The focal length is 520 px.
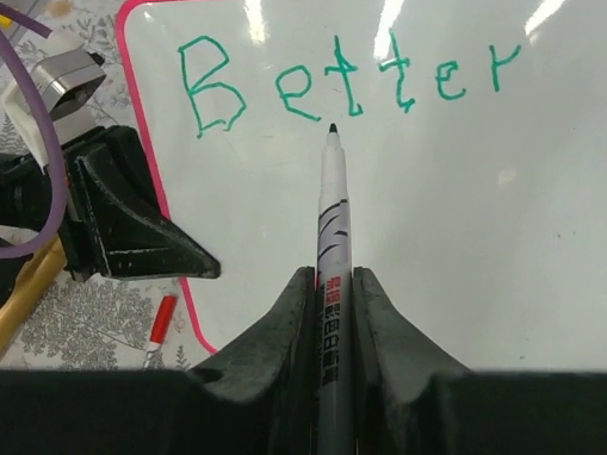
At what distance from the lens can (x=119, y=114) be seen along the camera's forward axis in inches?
22.40

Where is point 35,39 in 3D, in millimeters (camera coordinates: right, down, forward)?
(-324, -228, 639)

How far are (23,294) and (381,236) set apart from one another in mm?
354

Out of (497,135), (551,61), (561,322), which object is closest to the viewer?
(551,61)

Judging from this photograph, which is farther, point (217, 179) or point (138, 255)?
point (138, 255)

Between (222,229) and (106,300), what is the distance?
7.62 inches

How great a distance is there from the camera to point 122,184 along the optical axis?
0.361 metres

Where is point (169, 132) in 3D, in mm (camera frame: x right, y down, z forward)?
(-86, -62, 340)

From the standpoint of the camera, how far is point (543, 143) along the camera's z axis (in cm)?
27.6

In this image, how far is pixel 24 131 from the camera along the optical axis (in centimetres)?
33.2

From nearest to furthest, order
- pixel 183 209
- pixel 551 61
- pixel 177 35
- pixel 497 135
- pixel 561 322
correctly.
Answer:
pixel 551 61
pixel 497 135
pixel 177 35
pixel 561 322
pixel 183 209

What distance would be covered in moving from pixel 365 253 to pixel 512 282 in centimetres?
9.6

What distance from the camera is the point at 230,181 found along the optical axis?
1.134ft

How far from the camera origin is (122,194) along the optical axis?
1.179 feet

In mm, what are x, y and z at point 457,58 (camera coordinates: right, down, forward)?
(83, -90, 269)

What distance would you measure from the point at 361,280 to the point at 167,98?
0.786ft

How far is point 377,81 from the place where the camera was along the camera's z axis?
287 millimetres

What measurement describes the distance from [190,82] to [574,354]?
1.006 feet

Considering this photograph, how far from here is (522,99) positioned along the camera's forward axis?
269 millimetres

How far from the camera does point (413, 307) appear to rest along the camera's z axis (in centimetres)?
35.4

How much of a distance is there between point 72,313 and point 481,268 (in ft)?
1.242

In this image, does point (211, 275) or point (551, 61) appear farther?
point (211, 275)

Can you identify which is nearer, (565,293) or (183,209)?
(565,293)
